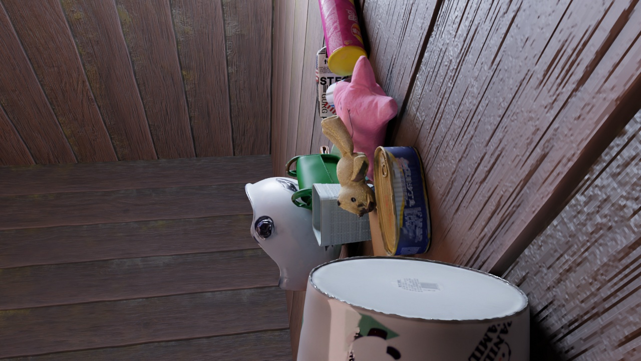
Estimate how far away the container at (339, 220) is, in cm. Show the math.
Edges: (334, 183), (334, 245)
Real span ≈ 10.6 cm
Span in the image = 245 - 183 = 62 px
Focal length ≈ 460 px
Depth = focal length · real span / span in the image = 460 · 10.6 / 62 = 78.6 cm
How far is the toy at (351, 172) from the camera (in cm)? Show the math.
Edges: (337, 115), (359, 216)
Real span ≈ 15.4 cm
Span in the image = √((359 - 337)² + (216 - 115)²) = 103 px
Depth = focal length · real span / span in the image = 460 · 15.4 / 103 = 68.8 cm
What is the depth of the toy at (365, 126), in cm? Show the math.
Edges: (362, 55), (373, 181)
Real span ≈ 20.4 cm
Span in the image = √((373 - 362)² + (181 - 55)²) = 126 px
Depth = focal length · real span / span in the image = 460 · 20.4 / 126 = 74.5 cm
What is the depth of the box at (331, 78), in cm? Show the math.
Edges: (324, 46), (330, 116)
Real span ≈ 15.3 cm
Span in the image = √((330 - 324)² + (116 - 46)²) = 70 px
Depth = focal length · real span / span in the image = 460 · 15.3 / 70 = 100.5 cm
